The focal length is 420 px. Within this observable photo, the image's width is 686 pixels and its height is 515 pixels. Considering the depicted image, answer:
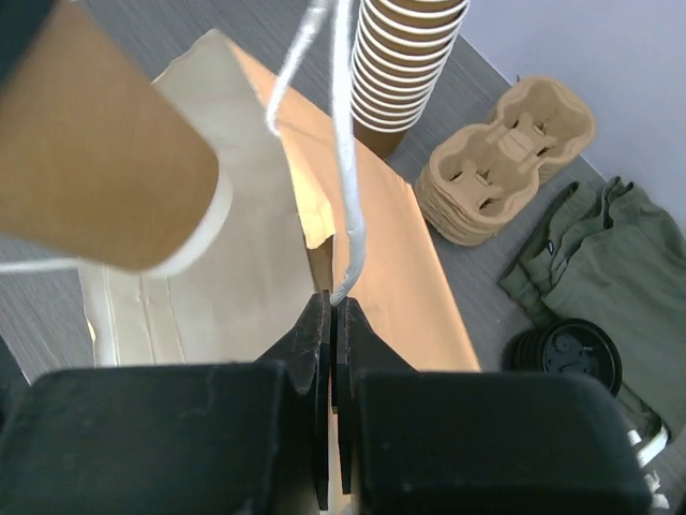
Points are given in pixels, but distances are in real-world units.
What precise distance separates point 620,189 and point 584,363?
0.801ft

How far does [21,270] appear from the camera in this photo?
1.459 feet

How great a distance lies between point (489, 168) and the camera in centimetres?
46.6

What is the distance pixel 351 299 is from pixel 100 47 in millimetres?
107

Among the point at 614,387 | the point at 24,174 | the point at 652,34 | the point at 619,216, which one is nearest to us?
the point at 24,174

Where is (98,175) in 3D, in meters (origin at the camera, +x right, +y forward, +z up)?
(-0.076, 0.129, 0.025)

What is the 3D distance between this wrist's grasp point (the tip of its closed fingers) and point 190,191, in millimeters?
71

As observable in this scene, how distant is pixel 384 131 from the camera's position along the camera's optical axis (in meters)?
0.450

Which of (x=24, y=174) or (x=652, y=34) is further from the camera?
(x=652, y=34)

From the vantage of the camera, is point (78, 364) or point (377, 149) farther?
point (377, 149)

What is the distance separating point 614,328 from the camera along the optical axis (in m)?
0.466

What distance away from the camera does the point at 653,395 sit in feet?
1.458

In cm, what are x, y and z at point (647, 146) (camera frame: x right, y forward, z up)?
(36.9, 50.4, 13.4)

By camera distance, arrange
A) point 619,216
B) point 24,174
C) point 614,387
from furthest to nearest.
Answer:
point 619,216 > point 614,387 > point 24,174

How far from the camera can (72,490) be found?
29 millimetres

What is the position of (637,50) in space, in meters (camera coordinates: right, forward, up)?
(0.321, 0.455, 0.226)

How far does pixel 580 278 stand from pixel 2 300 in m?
0.624

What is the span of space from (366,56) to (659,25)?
12.38 inches

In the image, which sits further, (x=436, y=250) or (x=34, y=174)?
(x=436, y=250)

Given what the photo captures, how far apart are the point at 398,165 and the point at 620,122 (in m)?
0.277

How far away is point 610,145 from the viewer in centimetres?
54.0

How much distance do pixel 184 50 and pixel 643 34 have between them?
1.800ft

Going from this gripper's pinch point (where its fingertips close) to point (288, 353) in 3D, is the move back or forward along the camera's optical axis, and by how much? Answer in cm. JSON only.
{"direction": "back", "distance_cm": 5.7}

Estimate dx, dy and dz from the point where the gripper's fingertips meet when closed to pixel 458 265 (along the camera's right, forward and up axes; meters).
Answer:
(0.140, 0.357, 0.008)

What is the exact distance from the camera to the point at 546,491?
0.096 feet

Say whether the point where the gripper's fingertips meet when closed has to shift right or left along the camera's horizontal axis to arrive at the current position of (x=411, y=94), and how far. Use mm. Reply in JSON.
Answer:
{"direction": "right", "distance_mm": 66}

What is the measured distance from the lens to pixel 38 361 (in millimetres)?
418
